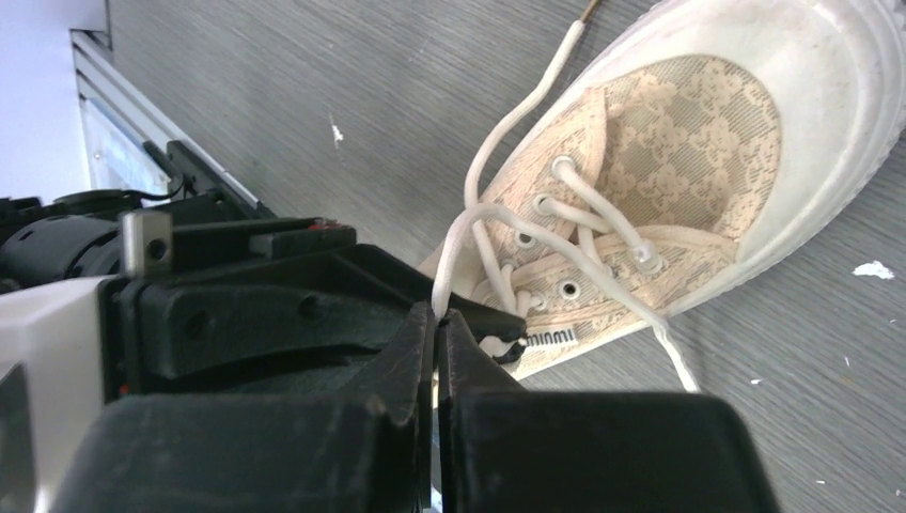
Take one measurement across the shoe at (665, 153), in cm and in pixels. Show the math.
Real size: about 12.0 cm
Endpoints: (554, 62), (788, 254)
Size in the image = sqrt((788 - 554)^2 + (254 - 62)^2) = 303 px
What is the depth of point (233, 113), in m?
0.37
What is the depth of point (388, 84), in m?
0.27
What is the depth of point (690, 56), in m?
0.13
